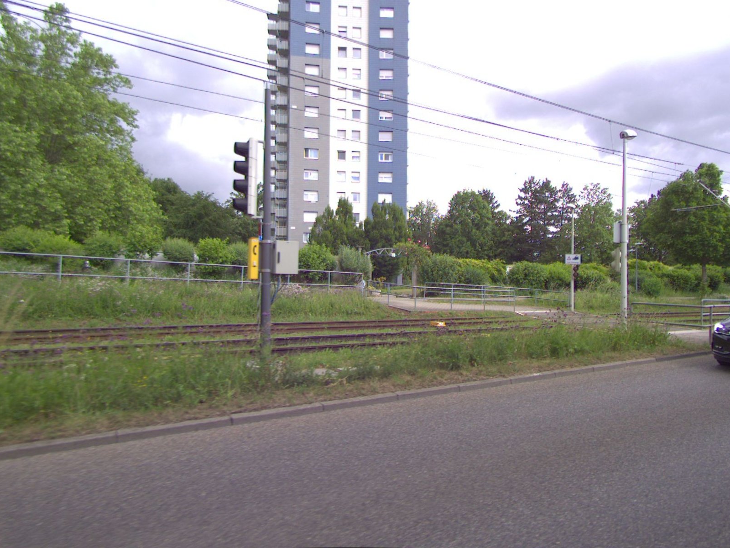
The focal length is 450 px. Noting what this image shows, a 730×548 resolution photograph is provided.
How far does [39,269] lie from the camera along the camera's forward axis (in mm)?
13673

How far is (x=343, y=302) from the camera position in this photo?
674 inches

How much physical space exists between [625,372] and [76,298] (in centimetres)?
1355

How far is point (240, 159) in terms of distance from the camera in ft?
21.4

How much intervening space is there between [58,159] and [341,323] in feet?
93.4

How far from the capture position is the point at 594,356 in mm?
8038

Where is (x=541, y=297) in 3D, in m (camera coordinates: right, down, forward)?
(10.12, 1.31, 26.11)

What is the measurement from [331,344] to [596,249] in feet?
242

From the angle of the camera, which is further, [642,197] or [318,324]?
[642,197]

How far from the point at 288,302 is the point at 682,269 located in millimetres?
38361

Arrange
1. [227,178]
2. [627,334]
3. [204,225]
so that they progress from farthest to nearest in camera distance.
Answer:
[204,225] → [627,334] → [227,178]

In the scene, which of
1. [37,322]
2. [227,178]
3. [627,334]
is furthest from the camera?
[37,322]

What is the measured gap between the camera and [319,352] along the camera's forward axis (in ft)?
25.7

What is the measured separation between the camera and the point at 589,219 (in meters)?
69.8

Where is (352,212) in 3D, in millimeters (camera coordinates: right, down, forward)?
(-1456, -6975, 53015)

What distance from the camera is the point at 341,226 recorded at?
48.8 m

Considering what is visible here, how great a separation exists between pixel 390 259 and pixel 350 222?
680 centimetres

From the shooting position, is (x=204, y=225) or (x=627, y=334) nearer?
(x=627, y=334)

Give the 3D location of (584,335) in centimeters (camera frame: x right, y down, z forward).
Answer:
(421, 114, 876)

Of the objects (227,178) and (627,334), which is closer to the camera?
(227,178)

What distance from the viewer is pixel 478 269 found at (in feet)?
94.4

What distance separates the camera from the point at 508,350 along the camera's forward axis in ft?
24.9

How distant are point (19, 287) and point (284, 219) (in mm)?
58886
